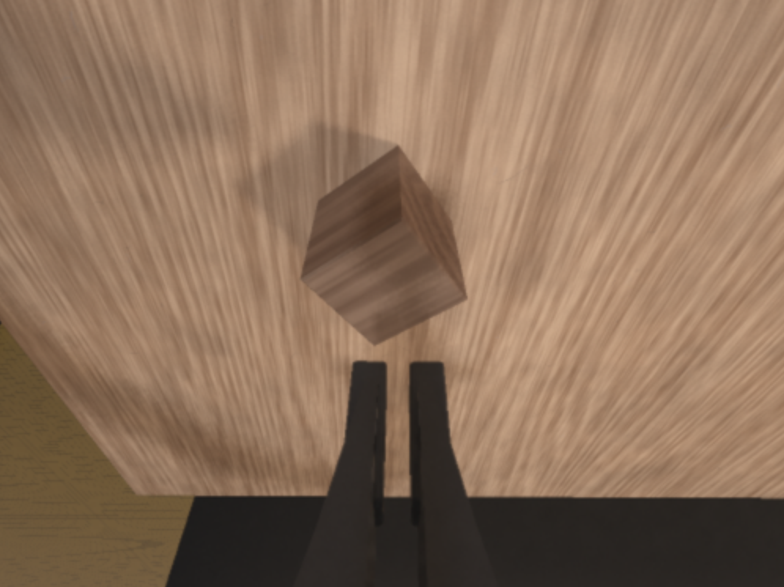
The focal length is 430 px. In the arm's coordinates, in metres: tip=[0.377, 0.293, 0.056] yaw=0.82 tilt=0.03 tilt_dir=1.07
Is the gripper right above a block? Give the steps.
Block: pixel (384, 251)
Where the gripper would land: (394, 245)
Error right in the image ≈ -0.004 m
Error up in the image ≈ -0.003 m
Image right, in the arm's axes = (cos(yaw), sin(yaw)) = (cos(0.82), sin(0.82)) = (0.682, 0.731)
Image up, in the arm's axes = (-sin(yaw), cos(yaw)) = (-0.731, 0.682)
Move = error right × image right + error up × image up = -0.004 × (0.682, 0.731) + (-0.003) × (-0.731, 0.682) = (-0.001, -0.005) m
Target = tip + move = (0.377, 0.293) + (-0.001, -0.005) = (0.376, 0.288) m
Distance to move = √((-0.001)² + (-0.005)²) = 0.005 m
Lined up (within 0.02 m)? 0.005 < 0.02, so yes
